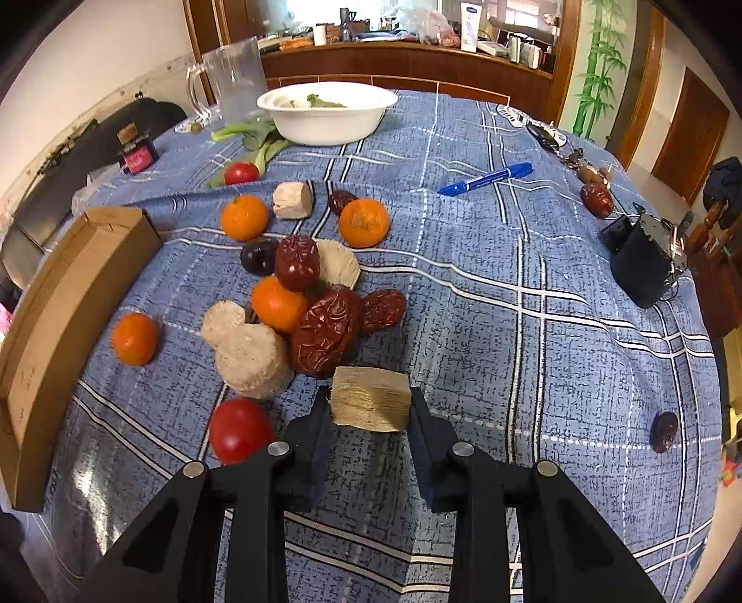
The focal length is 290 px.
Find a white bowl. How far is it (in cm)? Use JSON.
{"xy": [325, 112], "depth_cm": 20.5}
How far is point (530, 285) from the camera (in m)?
0.156
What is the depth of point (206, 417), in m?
0.126
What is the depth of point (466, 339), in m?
0.142
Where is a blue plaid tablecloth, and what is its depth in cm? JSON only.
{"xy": [534, 353], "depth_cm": 13.5}
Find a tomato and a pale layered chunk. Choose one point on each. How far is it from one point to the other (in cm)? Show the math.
Tomato: pixel (239, 429), depth ≈ 10.0 cm
Pale layered chunk: pixel (371, 399), depth ≈ 10.3 cm
Gap in the image plane ≈ 5.5 cm
Depth gap = 10.3 - 10.0 = 0.3 cm
Total distance = √(gap in the image plane² + depth gap²) = √(5.5² + 0.3²) = 5.5 cm
